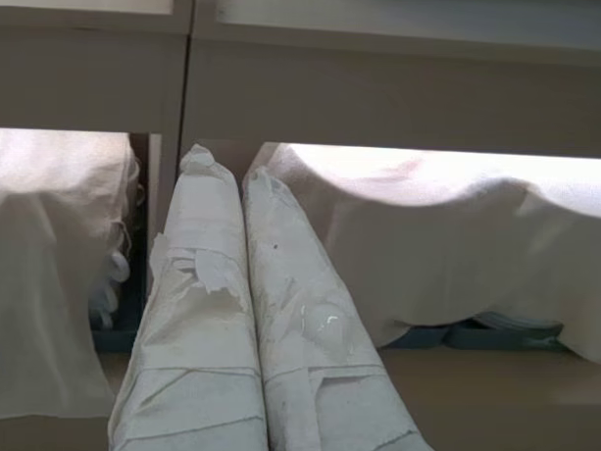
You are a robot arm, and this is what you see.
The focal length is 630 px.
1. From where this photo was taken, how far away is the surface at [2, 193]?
It's 668 millimetres away.
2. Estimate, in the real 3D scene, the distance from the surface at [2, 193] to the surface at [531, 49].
I'd say 533 millimetres.
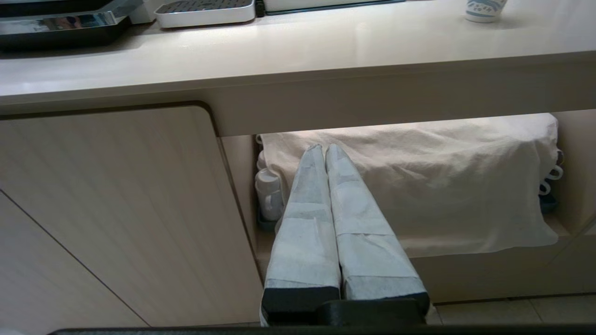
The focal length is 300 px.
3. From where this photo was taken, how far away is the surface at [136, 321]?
It's 950 millimetres away.
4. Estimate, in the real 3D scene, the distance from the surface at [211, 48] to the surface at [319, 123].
I'd say 222 millimetres.
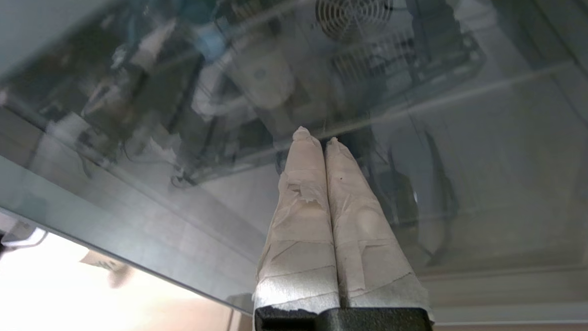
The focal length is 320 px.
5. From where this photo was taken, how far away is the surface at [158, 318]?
It's 563 millimetres away.
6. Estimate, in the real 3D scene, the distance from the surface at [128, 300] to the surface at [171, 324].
I'd say 152 millimetres.
